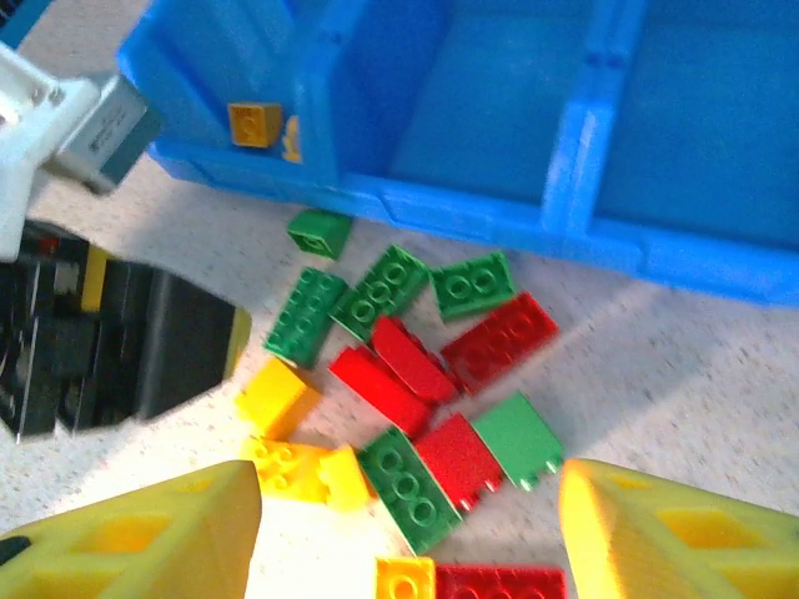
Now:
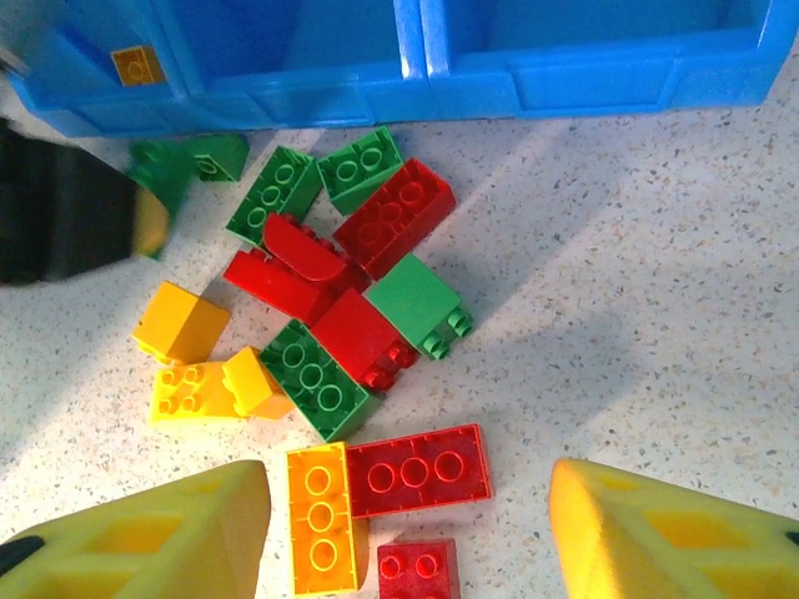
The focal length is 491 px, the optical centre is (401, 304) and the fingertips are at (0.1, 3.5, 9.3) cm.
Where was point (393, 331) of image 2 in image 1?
[496, 466]
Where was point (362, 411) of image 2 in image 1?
[451, 530]
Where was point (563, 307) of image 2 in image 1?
[647, 464]
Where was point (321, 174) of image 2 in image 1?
[432, 282]
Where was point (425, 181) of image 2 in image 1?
[534, 317]
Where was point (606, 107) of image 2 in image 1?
[715, 290]
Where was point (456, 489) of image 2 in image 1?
out of view
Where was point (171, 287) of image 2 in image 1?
[280, 365]
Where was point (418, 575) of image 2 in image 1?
out of view
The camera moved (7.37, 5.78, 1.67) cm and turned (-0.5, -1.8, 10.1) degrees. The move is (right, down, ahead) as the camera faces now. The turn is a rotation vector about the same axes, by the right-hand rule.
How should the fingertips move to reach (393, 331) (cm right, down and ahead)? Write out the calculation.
Match in image 1: (496, 466)
Lens distortion: small
Corrected for the turn = (496, 466) rotated by (0.5, 1.8, -10.1) degrees = (539, 442)
Shift in x = 539 - 393 = 146 px
Pixels from centre = 539 - 401 = 138 px
Depth = (focal length * move right - pixels from centre * move ahead) / shift = (491 * 7.37 - 138 * 1.67) / 146 = (3618.67 - 230.46) / 146 = 3388.21 / 146 = 23.2 cm
Right of the camera = (x - centre x) * depth / focal length = (393 - 401) * 23.2 / 491 = -0.4 cm
Down from the camera = (y - centre y) * depth / focal length = (331 - 304) * 23.2 / 491 = 1.3 cm
From the fingertips = (right, down, depth) - fingertips = (-0.4, 1.3, 23.2) - (0.1, 3.5, 9.3) = (-0.5, -2.2, 13.9) cm
Between the fingers? no
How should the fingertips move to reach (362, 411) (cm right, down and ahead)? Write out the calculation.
Match in image 1: (451, 530)
Lens distortion: small
Corrected for the turn = (451, 530) rotated by (0.5, 1.8, -10.1) degrees = (505, 512)
Shift in x = 505 - 362 = 143 px
Pixels from centre = 505 - 401 = 104 px
Depth = (focal length * move right - pixels from centre * move ahead) / shift = (491 * 7.37 - 104 * 1.67) / 143 = (3618.67 - 173.68) / 143 = 3444.99 / 143 = 24.1 cm
Right of the camera = (x - centre x) * depth / focal length = (362 - 401) * 24.1 / 491 = -1.9 cm
Down from the camera = (y - centre y) * depth / focal length = (411 - 304) * 24.1 / 491 = 5.3 cm
From the fingertips = (right, down, depth) - fingertips = (-1.9, 5.3, 24.1) - (0.1, 3.5, 9.3) = (-2.0, 1.8, 14.8) cm
Between the fingers? no
